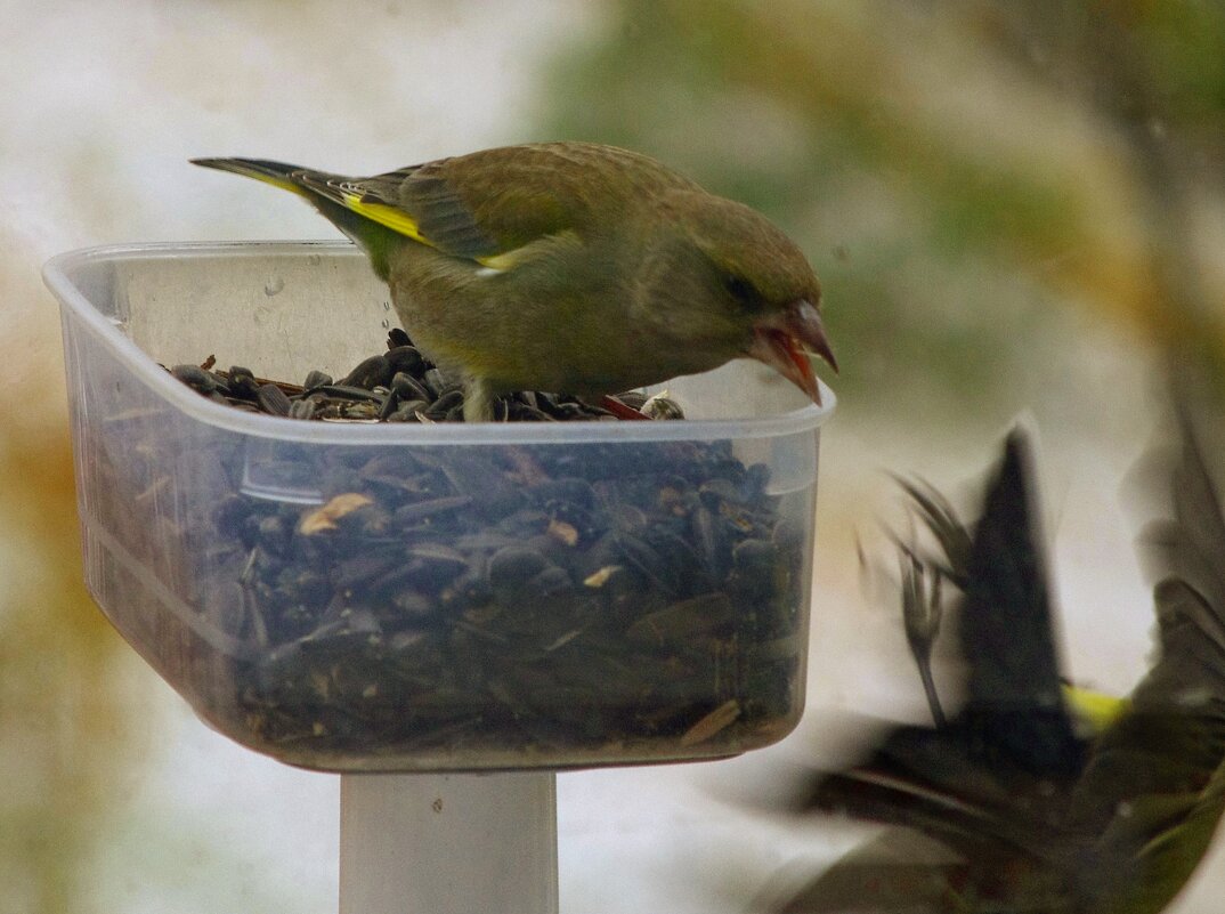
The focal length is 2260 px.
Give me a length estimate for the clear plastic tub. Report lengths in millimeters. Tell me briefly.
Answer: 146 mm.
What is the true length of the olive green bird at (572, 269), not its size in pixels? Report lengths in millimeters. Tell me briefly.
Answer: Best guess, 149 mm.
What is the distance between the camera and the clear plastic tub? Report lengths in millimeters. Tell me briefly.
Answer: 429 mm.
